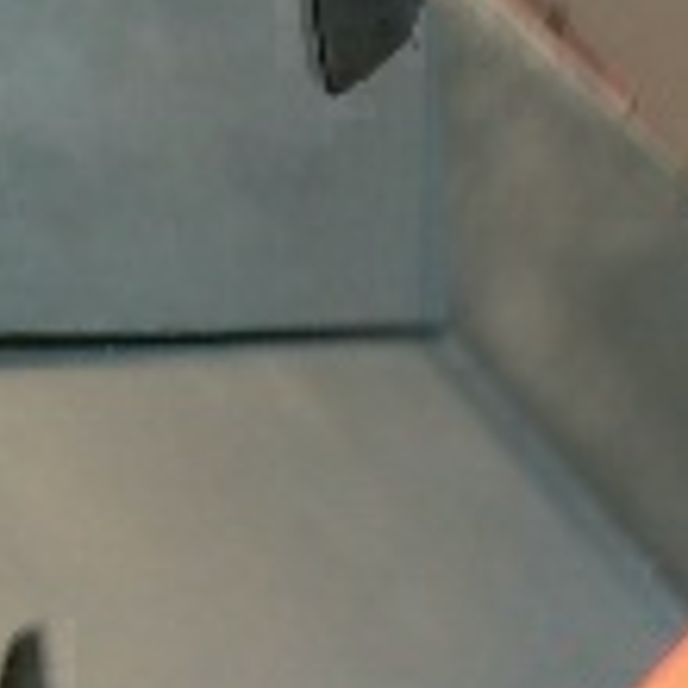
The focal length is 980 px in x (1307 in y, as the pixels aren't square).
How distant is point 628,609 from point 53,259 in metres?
0.314

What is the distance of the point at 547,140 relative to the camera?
2.025 feet

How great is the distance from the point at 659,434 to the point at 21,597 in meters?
0.370

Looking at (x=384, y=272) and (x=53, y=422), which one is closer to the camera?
(x=53, y=422)

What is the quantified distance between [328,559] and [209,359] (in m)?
0.105

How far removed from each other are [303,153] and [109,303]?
0.485 ft

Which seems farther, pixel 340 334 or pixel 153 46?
pixel 340 334

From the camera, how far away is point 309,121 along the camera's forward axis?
0.557 meters

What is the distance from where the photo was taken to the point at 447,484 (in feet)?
1.666

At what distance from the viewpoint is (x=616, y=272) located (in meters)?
0.584

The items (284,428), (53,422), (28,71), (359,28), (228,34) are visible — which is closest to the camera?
(359,28)

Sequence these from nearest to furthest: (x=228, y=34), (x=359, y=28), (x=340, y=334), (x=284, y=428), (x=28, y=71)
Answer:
(x=359, y=28) < (x=28, y=71) < (x=284, y=428) < (x=228, y=34) < (x=340, y=334)

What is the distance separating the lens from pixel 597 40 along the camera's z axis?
1179mm

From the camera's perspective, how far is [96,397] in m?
0.418

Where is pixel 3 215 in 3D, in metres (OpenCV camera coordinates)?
(-0.131, -0.037, 0.411)

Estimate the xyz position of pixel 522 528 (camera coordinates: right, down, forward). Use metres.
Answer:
(0.095, 0.074, 0.513)

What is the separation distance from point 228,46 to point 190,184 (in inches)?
2.56

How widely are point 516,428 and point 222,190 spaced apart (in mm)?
211

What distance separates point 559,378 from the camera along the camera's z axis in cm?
59.6

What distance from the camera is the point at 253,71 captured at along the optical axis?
0.529 m

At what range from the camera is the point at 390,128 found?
615mm

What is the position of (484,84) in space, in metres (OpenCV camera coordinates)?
(0.094, -0.128, 0.645)

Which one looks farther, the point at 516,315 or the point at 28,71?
the point at 516,315
